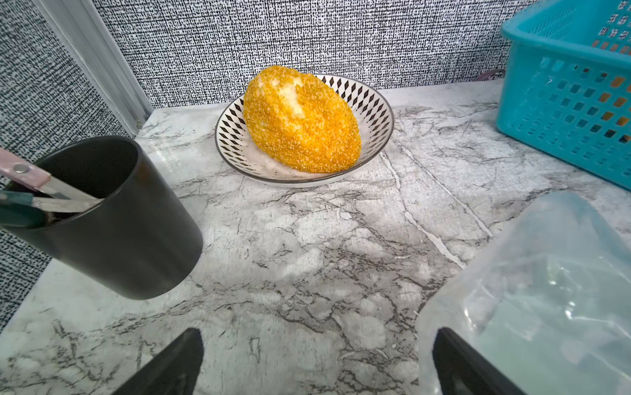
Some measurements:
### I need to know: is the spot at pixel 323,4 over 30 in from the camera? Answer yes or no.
no

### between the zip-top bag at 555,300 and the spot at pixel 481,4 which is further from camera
the spot at pixel 481,4

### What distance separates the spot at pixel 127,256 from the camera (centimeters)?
15.7 cm

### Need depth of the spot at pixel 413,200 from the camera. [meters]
0.238 m

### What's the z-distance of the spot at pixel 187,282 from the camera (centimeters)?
19.3 cm

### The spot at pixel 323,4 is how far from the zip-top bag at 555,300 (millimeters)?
410 mm

